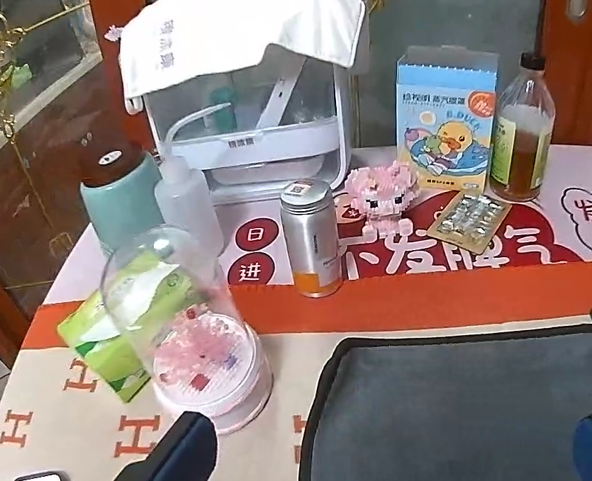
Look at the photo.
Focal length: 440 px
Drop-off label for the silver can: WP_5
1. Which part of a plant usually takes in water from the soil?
The roots
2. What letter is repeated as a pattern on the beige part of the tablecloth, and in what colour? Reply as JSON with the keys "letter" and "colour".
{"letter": "H", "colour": "orange"}
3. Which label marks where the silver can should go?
The silver can should go to WP_5.
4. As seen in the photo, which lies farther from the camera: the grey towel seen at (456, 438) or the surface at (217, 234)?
the surface at (217, 234)
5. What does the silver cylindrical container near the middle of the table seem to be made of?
Metal, probably aluminium
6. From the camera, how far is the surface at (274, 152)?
approx. 53.6 centimetres
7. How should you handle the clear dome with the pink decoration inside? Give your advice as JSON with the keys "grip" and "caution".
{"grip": "hold it gently by the base and keep it upright", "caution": "don't squeeze or knock the clear cover, as it may crack or come off"}
